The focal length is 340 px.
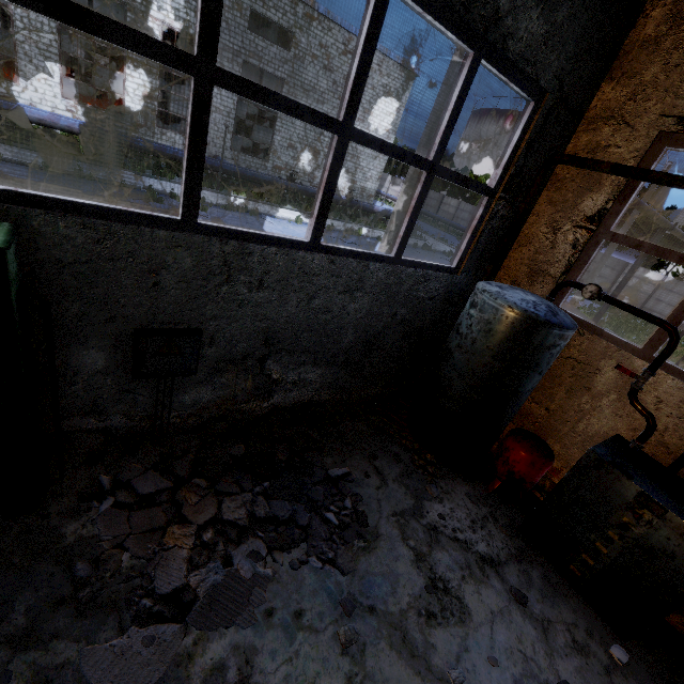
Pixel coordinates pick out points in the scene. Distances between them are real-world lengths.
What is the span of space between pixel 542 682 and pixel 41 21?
93.0 ft

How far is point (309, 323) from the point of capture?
4422 millimetres

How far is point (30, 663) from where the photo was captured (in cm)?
238

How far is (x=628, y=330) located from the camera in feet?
68.2

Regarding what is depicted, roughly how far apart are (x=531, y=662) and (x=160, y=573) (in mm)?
3680

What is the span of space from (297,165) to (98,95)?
1285cm

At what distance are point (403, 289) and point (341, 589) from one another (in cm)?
370

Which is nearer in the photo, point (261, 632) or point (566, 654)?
point (261, 632)

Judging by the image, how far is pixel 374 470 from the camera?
489 cm

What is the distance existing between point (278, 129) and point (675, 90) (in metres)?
25.1

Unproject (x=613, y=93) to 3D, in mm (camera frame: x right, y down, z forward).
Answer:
(3669, -3352, 4613)

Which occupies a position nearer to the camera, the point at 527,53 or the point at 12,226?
the point at 12,226

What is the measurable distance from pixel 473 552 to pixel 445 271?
12.6 feet

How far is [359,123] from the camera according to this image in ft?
88.8

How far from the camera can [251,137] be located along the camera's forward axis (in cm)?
2994

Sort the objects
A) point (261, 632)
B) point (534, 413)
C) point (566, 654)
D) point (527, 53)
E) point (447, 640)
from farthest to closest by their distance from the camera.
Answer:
point (534, 413) → point (527, 53) → point (566, 654) → point (447, 640) → point (261, 632)

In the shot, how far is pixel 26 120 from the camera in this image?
15.1 m

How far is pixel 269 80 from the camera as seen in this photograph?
26.7m

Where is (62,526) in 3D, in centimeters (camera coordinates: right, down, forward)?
(-256, 169, 313)

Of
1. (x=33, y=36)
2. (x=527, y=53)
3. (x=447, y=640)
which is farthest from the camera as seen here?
(x=33, y=36)

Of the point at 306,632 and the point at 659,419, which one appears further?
the point at 659,419

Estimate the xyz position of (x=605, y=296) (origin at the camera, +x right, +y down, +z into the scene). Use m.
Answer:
(3.38, -0.58, 4.39)

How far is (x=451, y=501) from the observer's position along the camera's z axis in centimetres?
484
